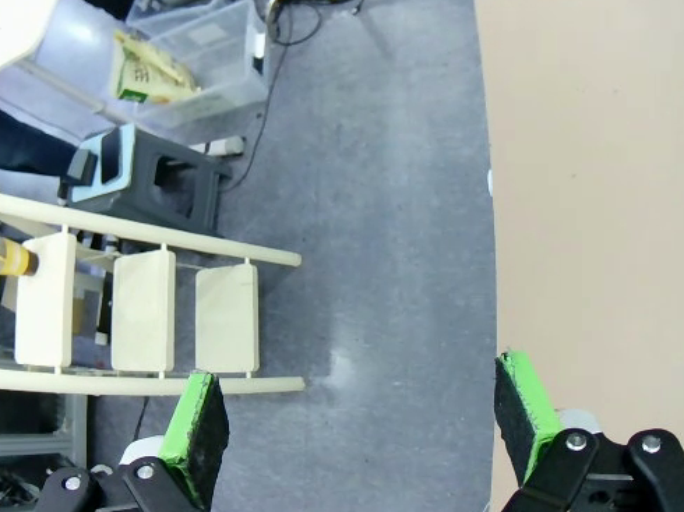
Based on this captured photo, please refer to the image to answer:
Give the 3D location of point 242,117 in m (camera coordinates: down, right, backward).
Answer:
(-0.498, -0.361, -1.760)

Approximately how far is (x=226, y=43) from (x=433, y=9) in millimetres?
796

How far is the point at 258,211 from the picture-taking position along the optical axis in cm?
163.8

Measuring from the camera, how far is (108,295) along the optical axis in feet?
5.82

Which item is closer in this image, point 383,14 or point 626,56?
point 626,56

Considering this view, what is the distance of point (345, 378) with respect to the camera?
1.40 m

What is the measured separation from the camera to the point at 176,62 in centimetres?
184.7

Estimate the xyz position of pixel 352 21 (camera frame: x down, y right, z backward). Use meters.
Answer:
(-0.826, 0.039, -1.657)

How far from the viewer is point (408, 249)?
1409mm

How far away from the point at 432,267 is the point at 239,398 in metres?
0.72

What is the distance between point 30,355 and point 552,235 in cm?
112.1

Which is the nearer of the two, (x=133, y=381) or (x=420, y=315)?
(x=133, y=381)

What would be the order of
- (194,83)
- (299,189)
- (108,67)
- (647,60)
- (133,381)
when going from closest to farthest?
(647,60)
(133,381)
(299,189)
(194,83)
(108,67)

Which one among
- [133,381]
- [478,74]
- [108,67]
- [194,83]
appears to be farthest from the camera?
[108,67]

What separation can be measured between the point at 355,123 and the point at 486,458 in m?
1.06

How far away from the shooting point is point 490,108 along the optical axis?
470 millimetres

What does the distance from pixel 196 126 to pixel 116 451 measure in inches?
51.59

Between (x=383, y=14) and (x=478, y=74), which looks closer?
(x=478, y=74)

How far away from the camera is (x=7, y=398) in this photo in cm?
170.7

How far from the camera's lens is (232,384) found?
50.81 inches

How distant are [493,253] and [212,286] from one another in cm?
79.4

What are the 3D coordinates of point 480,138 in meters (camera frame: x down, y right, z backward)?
(-0.333, 0.398, -1.383)

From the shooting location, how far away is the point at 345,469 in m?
1.35
